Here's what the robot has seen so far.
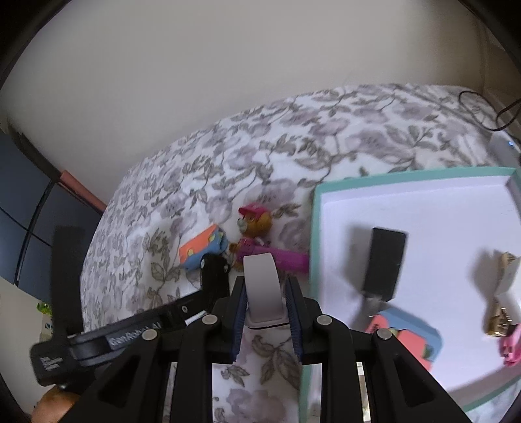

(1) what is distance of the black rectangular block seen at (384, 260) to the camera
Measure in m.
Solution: 0.125 meters.
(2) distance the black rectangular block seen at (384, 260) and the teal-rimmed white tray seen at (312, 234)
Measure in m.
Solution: 0.069 meters.
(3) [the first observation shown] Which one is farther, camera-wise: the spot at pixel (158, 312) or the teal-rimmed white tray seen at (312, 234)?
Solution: The teal-rimmed white tray seen at (312, 234).
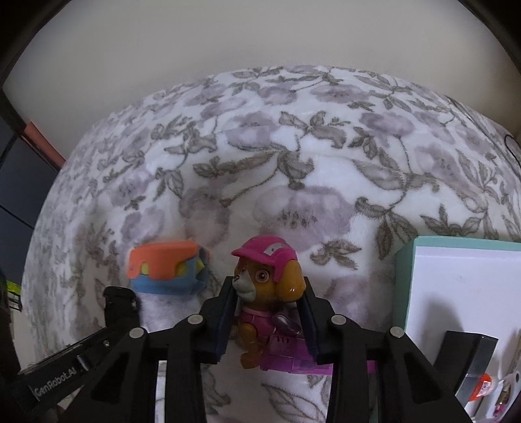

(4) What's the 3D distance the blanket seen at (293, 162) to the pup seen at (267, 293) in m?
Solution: 0.114 meters.
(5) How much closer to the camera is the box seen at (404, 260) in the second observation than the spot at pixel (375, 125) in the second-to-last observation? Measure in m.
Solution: 0.138 meters.
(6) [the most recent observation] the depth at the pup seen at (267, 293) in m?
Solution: 0.097 meters.
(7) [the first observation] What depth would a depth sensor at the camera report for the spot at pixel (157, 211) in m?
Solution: 0.380 meters.
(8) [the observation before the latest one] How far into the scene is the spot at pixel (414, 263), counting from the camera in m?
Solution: 0.143 meters.
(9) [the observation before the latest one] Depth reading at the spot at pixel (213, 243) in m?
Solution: 0.240 meters.
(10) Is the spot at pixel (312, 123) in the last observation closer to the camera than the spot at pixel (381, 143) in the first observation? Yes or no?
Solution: Yes.
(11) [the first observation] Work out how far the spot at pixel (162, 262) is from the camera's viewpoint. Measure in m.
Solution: 0.298 meters.
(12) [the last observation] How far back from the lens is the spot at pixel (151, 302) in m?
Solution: 0.143 meters.
